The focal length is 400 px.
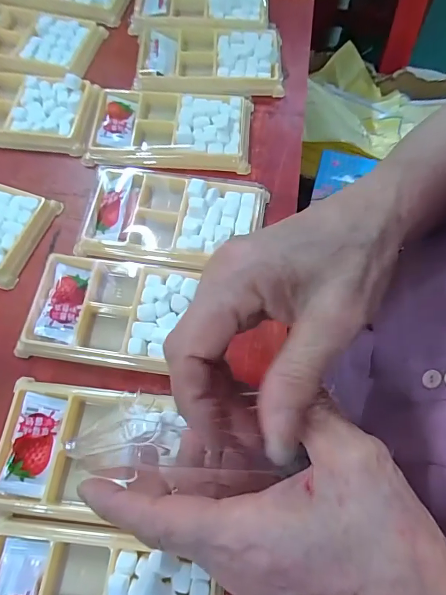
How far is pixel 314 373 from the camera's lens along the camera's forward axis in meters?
0.150

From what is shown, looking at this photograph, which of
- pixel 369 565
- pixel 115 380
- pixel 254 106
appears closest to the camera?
pixel 369 565

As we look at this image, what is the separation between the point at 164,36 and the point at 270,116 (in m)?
0.135

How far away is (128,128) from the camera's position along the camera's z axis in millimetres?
348

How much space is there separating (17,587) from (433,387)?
26.7cm

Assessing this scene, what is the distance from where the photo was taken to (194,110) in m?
0.356

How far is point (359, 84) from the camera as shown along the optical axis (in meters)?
1.018

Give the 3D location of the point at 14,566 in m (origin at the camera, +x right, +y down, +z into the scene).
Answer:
(-0.113, 0.146, 0.210)

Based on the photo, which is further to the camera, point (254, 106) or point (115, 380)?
point (254, 106)

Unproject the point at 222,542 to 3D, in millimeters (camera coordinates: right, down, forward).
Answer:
(0, 86, 136)

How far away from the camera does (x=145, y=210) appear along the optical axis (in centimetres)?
31.3

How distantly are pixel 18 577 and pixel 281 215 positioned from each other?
29.3cm

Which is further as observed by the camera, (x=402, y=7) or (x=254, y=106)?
(x=402, y=7)

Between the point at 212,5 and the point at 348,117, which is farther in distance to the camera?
the point at 348,117

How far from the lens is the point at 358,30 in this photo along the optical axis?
1.344m

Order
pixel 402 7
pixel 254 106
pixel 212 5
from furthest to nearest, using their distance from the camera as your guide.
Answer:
1. pixel 402 7
2. pixel 212 5
3. pixel 254 106

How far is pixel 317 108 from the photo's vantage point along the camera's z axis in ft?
2.656

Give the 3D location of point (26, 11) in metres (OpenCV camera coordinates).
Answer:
(-0.191, -0.277, 0.412)

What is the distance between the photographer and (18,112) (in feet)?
1.152

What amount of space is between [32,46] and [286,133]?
252 millimetres

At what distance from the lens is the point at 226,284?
0.485ft

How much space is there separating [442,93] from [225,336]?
1142mm
